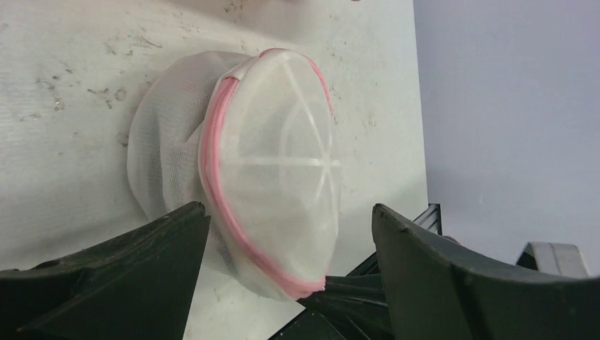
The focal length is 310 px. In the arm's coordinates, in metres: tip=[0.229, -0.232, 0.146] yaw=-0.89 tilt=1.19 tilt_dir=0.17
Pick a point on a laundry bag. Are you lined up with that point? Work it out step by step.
Laundry bag: at (234, 145)
Where the gripper would land if lowered straight down: (251, 206)
Gap right in the picture ~ -0.012 m
Gap up in the picture ~ 0.031 m
Picture right, in the arm's axes = (cos(yaw), sin(yaw)) = (cos(-0.89), sin(-0.89)) = (0.629, -0.777)
Picture up, in the arm's axes = (-sin(yaw), cos(yaw)) = (0.777, 0.629)
Move = gap right * picture right + gap up * picture up = -0.012 * (0.629, -0.777) + 0.031 * (0.777, 0.629) = (0.017, 0.029) m
Goal = tip + move = (0.229, -0.232) + (0.017, 0.029) = (0.246, -0.203) m
Length of the move = sqrt(0.017**2 + 0.029**2) = 0.034 m
Lined up (within 0.02 m)? 0.034 >= 0.02, so no
